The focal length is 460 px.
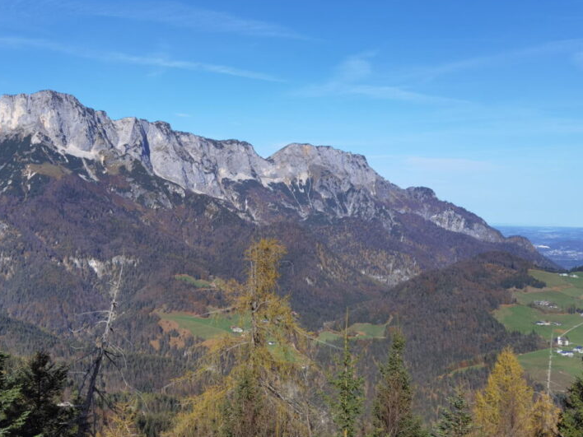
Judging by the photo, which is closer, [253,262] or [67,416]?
[253,262]

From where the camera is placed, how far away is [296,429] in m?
14.9

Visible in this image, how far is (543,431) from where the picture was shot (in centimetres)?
3273

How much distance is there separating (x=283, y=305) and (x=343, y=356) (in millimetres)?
2757

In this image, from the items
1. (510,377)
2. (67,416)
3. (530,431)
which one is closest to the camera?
(67,416)

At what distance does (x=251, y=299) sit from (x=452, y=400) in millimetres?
25865

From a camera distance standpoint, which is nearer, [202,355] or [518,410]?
[202,355]

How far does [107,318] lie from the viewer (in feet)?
53.3

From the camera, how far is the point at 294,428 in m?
15.0

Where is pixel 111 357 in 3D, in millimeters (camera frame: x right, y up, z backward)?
(-6813, -5276, -16698)

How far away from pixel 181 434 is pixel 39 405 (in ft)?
47.6

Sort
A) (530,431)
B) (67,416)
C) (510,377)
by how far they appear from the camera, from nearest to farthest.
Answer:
(67,416) → (530,431) → (510,377)

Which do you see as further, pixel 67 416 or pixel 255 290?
pixel 67 416

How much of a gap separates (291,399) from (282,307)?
3087 mm

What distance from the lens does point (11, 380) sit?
19.8 meters

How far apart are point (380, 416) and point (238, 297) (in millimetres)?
14587

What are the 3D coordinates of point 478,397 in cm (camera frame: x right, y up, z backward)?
(1818, -1778, -4764)

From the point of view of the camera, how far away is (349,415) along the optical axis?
16.4 meters

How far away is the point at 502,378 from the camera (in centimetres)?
4555

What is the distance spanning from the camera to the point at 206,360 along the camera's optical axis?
53.0ft

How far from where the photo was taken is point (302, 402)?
51.2 feet

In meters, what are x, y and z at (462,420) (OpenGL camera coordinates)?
(11.96, -14.47, -34.23)

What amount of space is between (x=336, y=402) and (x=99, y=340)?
8707mm
